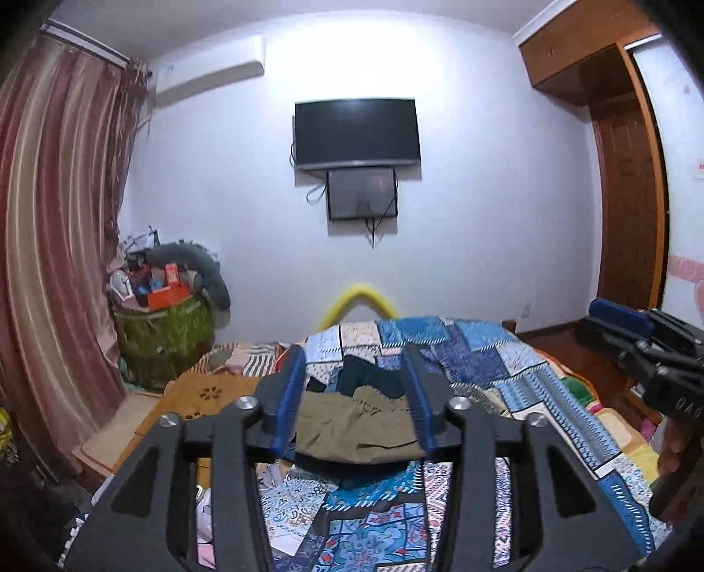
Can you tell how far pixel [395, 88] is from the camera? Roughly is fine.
Relative to the camera, pixel [395, 88] sits at a depth of 1.40 m.

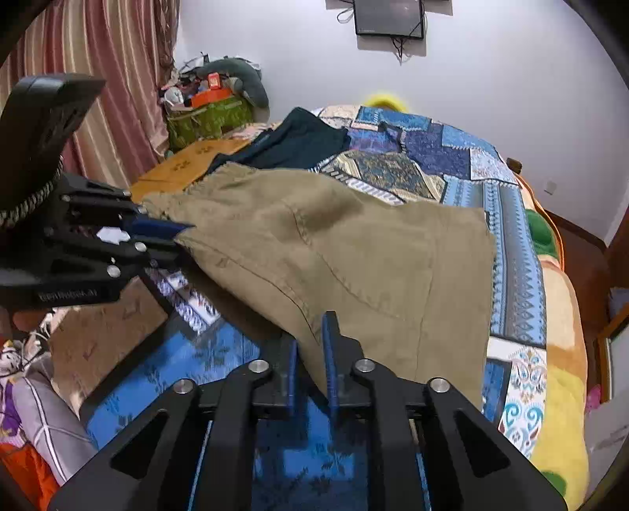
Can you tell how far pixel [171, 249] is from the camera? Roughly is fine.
Relative to the camera, pixel [171, 249] sits at a depth of 0.14 m.

